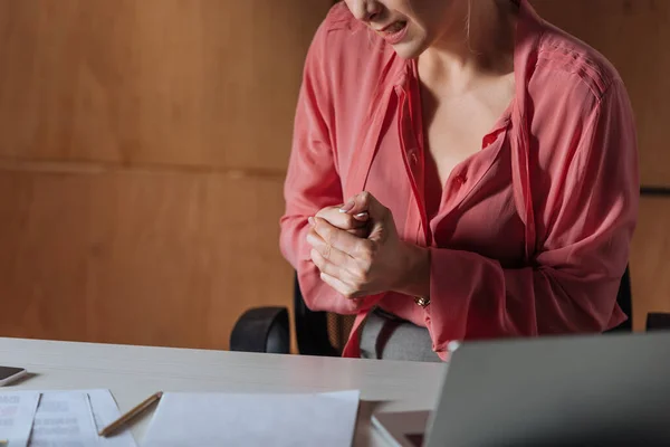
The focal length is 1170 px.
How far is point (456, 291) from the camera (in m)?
1.462
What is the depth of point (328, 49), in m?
1.709
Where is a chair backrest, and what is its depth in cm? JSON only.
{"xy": [337, 326], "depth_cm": 170.0}
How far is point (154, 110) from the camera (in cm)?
222.3
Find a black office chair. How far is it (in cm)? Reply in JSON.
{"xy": [337, 327], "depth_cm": 170.0}
